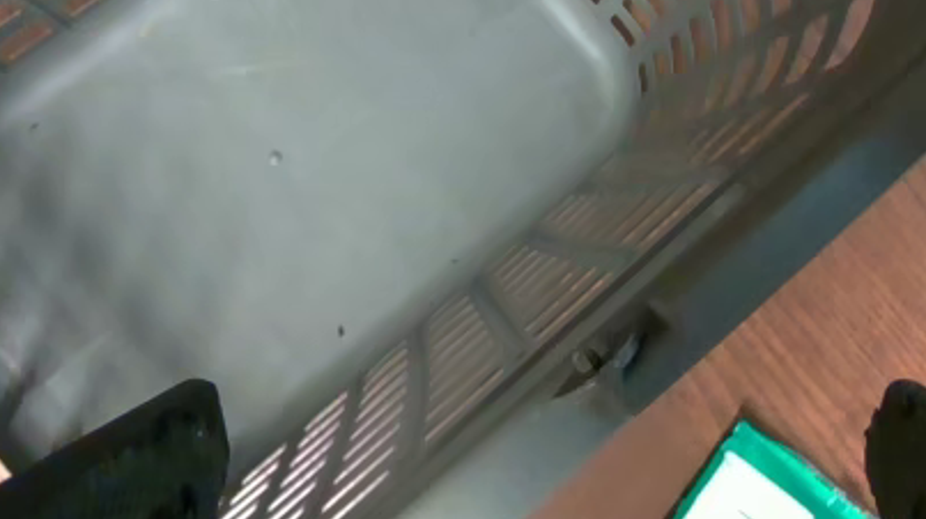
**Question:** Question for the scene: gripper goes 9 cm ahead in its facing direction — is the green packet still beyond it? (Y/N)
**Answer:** Y

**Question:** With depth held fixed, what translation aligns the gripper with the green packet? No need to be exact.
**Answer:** To point right at the green packet, I need to shift 12 cm right and 28 cm down.

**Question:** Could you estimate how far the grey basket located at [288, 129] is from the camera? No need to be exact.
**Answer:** The grey basket sits 41 cm from the camera.

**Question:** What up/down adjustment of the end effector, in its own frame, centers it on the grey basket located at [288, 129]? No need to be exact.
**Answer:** In the gripper's frame, the vertical correction needed to align with the grey basket located at [288, 129] is 9 cm down.

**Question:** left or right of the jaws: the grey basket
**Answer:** To line up with the grey basket, the gripper must shift left.

